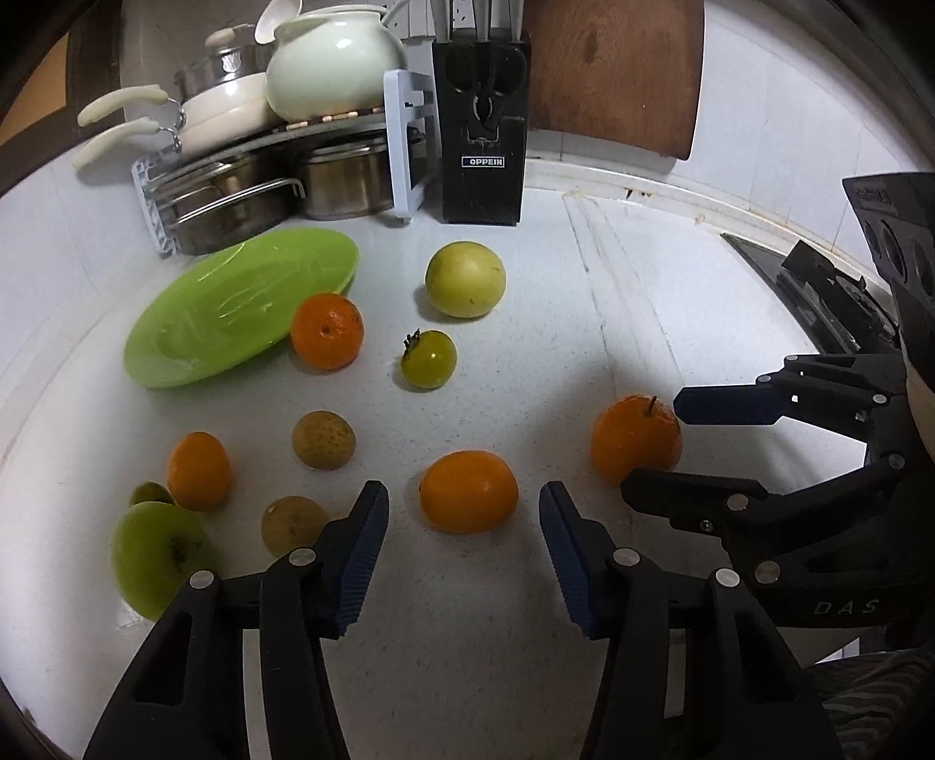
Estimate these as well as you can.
If the gripper always grabs whichever remaining object is closest to the camera, would it grab the black knife block at (482, 144) earlier than the green tomato at (430, 357)? Format: JSON
Answer:
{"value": "no"}
Suppose one were moved onto the camera's line of sight to the other, both keeping their distances. Which of the green tomato at (430, 357) or the black knife block at (482, 144) would be blocked? Format: JSON
Answer:
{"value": "the black knife block"}
Reading the picture as a north-up map, is the green tomato at (430, 357) further south than the black knife block at (482, 144)? Format: JSON
Answer:
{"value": "yes"}
Could the gripper sweep through the whole right half of the photo and hit the part of the green plate at (235, 304)? Format: JSON
Answer:
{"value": "no"}
